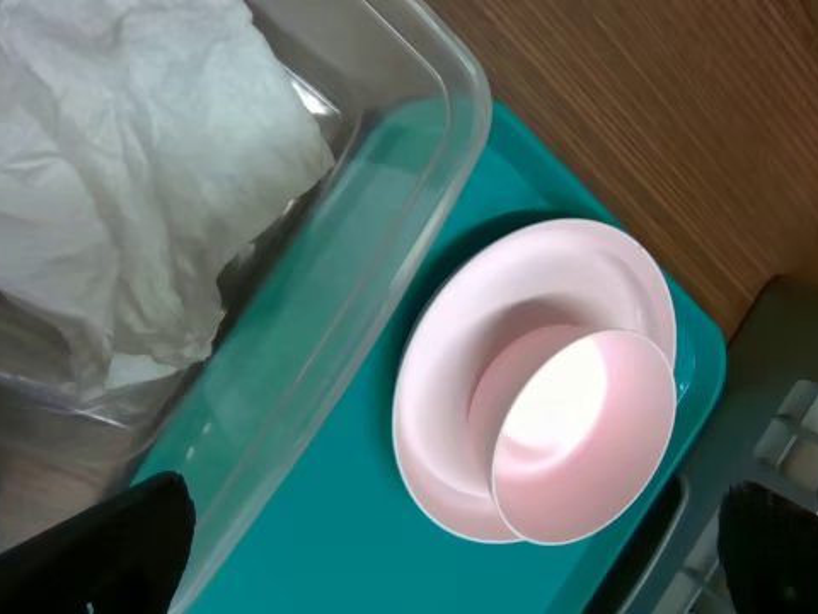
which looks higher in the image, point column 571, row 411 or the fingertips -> Point column 571, row 411 is higher in the image.
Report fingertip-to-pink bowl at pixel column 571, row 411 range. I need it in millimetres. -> I'd put it at 256 millimeters.
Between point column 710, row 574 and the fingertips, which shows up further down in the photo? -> In the photo, point column 710, row 574 appears further down.
